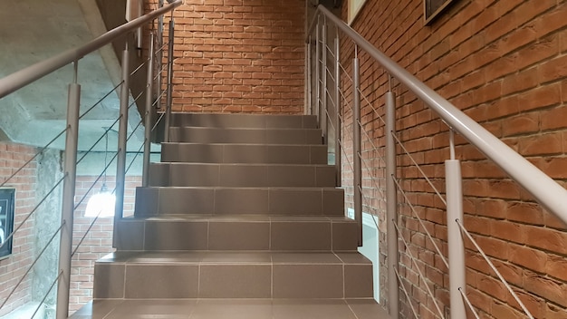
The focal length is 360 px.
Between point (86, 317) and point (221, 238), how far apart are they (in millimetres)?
661

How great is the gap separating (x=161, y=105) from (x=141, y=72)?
0.85 meters

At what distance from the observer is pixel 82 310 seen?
4.54ft

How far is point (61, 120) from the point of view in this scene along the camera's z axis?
303 cm

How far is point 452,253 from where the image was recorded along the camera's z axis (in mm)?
910

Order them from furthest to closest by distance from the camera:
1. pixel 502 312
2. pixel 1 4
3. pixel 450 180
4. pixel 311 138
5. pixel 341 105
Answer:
1. pixel 341 105
2. pixel 311 138
3. pixel 1 4
4. pixel 502 312
5. pixel 450 180

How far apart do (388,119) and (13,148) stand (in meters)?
3.63

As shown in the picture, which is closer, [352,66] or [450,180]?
[450,180]

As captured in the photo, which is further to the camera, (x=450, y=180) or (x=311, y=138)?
(x=311, y=138)

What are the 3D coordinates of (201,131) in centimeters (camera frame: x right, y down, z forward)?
(-62, -21, 272)

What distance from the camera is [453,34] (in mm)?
1533

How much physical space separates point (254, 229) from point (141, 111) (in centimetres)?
131

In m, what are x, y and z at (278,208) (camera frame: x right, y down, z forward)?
(-0.03, 0.29, 2.11)

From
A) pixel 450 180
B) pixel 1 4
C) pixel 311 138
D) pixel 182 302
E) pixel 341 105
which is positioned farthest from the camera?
pixel 341 105

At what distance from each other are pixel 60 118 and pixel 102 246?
2132 millimetres

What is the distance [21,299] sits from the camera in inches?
151

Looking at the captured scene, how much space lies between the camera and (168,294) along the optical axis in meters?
1.52

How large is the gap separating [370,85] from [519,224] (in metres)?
1.63

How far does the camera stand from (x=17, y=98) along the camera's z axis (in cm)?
270

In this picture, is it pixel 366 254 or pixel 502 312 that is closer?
pixel 502 312

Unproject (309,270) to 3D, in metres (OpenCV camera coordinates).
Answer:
(0.11, 0.48, 1.56)

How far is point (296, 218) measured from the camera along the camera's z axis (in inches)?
76.2

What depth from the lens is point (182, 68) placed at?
3.88 metres
